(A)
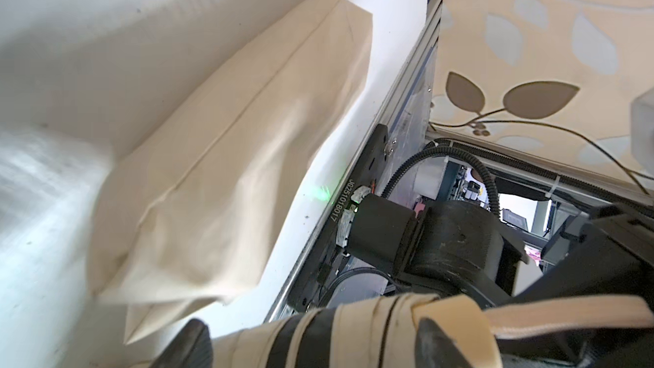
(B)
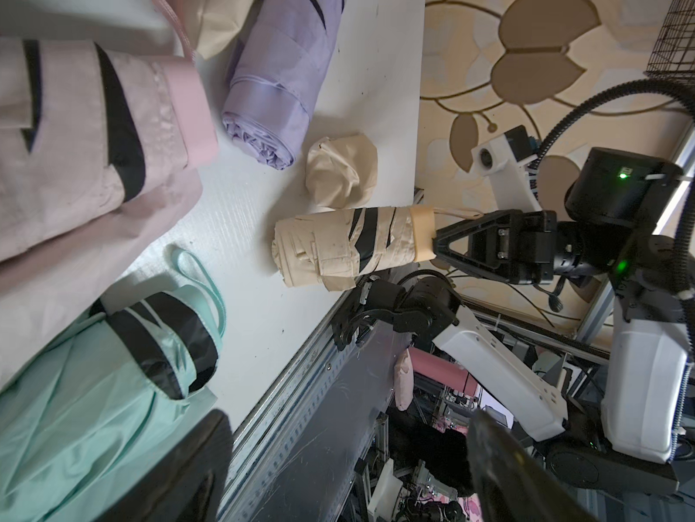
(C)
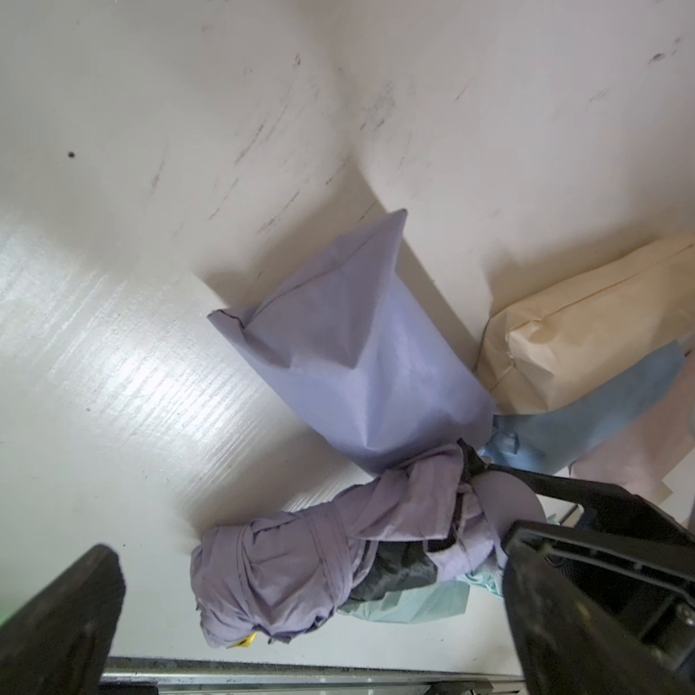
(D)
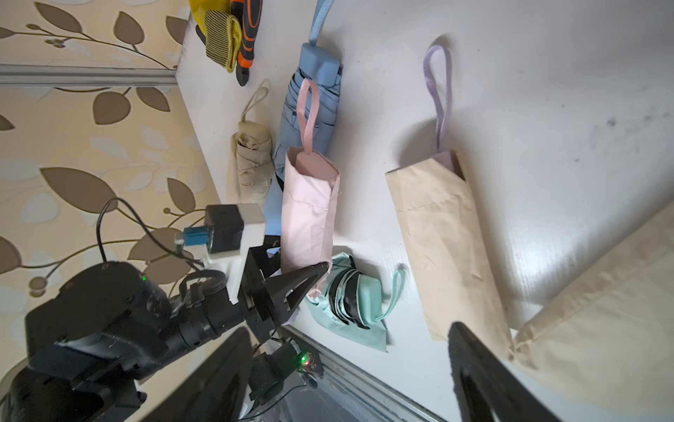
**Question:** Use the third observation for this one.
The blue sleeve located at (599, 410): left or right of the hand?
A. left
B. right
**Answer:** B

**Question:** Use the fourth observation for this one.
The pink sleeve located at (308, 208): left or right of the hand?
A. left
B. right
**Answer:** A

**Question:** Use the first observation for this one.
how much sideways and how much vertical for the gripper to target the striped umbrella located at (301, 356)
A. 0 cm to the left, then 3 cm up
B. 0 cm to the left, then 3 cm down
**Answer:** B

